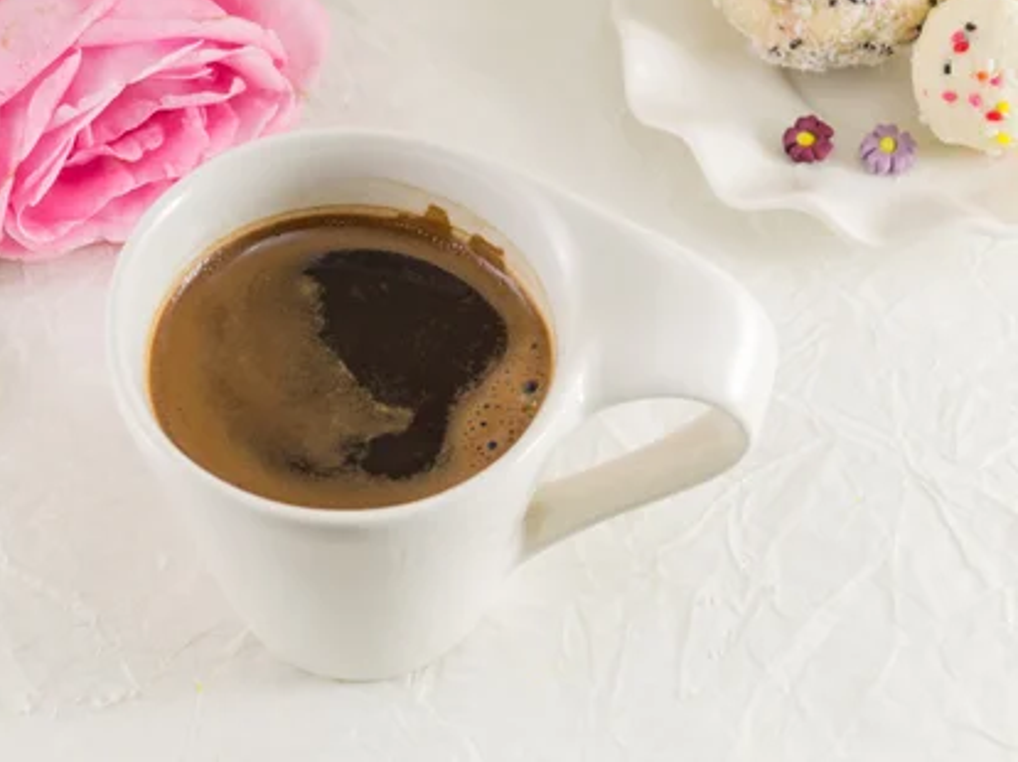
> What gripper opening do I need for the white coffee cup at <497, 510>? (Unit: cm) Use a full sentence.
The white coffee cup at <497, 510> is approximately 8.0 cm in width.
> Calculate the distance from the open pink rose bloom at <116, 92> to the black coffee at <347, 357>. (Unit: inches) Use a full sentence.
From the open pink rose bloom at <116, 92> to the black coffee at <347, 357> it is 3.2 in.
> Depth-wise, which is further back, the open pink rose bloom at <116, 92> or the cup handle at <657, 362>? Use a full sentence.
Between the open pink rose bloom at <116, 92> and the cup handle at <657, 362>, the one lying at greater depth is the open pink rose bloom.
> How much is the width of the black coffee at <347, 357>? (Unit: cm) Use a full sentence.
The true width of the black coffee at <347, 357> is 7.0 cm.
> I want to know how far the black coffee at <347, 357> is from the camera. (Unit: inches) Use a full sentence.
Looking through the camera, the black coffee at <347, 357> is about 18.6 in away.
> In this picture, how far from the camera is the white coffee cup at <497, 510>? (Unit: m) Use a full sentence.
The white coffee cup at <497, 510> sits 0.440 m from the camera.
